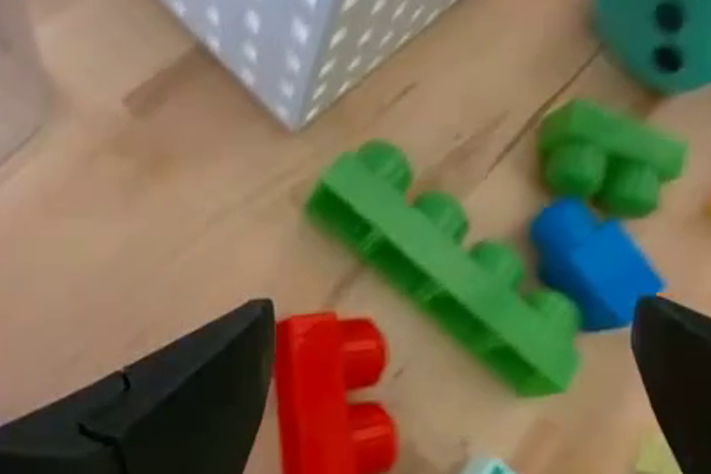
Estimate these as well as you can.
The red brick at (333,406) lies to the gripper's left.
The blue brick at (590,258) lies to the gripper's right.
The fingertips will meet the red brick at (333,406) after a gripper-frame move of 1 inch to the left, 3 inches down and 3 inches forward.
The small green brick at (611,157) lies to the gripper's right.
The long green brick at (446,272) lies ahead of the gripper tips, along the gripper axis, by 4 inches.
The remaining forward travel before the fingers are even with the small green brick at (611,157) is 7 inches.
